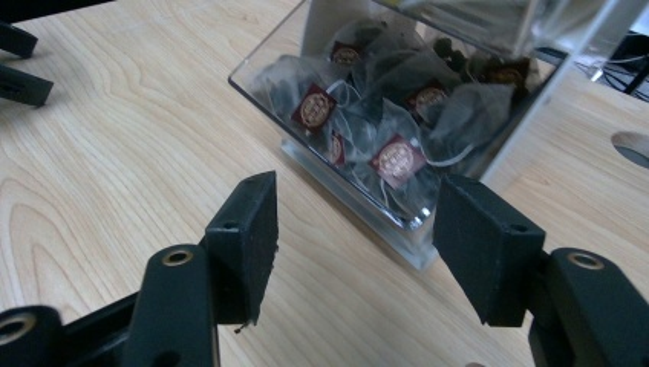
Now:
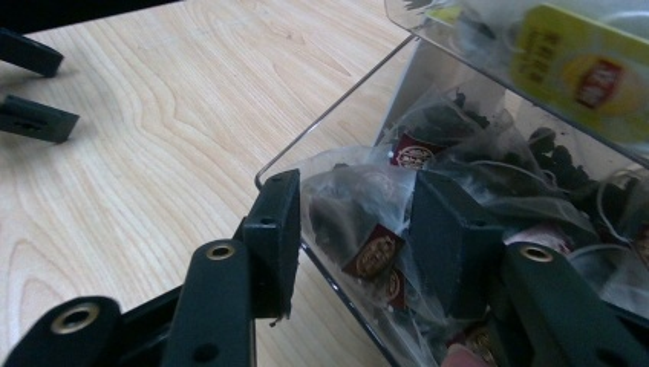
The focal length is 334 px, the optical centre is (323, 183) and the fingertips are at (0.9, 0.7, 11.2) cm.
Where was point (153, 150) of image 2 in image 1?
[121, 109]
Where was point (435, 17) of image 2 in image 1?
out of view
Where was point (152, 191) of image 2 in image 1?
[120, 139]
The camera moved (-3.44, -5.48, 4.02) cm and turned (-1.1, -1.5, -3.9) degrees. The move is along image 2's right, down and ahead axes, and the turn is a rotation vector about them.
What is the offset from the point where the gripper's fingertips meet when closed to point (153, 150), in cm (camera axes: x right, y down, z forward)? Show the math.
Match in image 1: (121, 109)
Lens distortion: small
Corrected for the turn = (121, 109) rotated by (1.1, 1.5, 3.9) degrees = (137, 90)
Shift in y = 90 - 150 = -60 px
Pixels from centre = 90 - 183 = -93 px
Depth = (focal length * move down - pixels from centre * move ahead) / shift = (334 * (-5.48) - (-93) * 4.02) / (-60) = (-1830.32 - (-373.86)) / (-60) = -1456.46 / (-60) = 24.3 cm
Right of the camera = (x - centre x) * depth / focal length = (153 - 323) * 24.3 / 334 = -12.4 cm
Down from the camera = (y - centre y) * depth / focal length = (150 - 183) * 24.3 / 334 = -2.4 cm
From the fingertips = (right, down, depth) - fingertips = (-12.4, -2.4, 24.3) - (0.9, 0.7, 11.2) = (-13.3, -3.1, 13.1) cm
Would closing now pinch that exact spot? no
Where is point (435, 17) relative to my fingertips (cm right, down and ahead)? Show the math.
Match in image 1: out of view, so can't triangulate
Depth ~ 9.8 cm
Right of the camera = (x - centre x) * depth / focal length = (435 - 323) * 9.8 / 334 = 3.3 cm
Down from the camera = (y - centre y) * depth / focal length = (17 - 183) * 9.8 / 334 = -4.9 cm
From the fingertips = (right, down, depth) - fingertips = (3.3, -4.9, 9.8) - (0.9, 0.7, 11.2) = (2.4, -5.6, -1.4) cm
Would closing now pinch that exact spot? no
